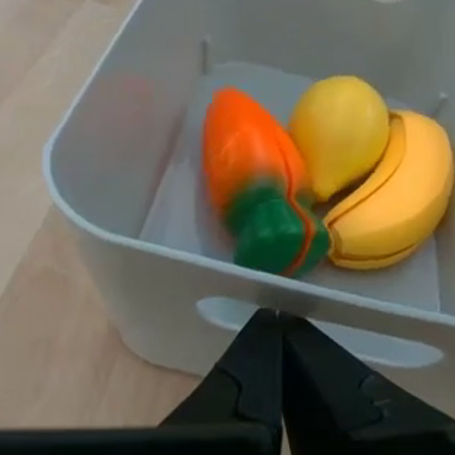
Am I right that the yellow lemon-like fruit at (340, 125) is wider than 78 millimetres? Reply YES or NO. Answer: NO
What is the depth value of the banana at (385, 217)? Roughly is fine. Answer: about 181 millimetres
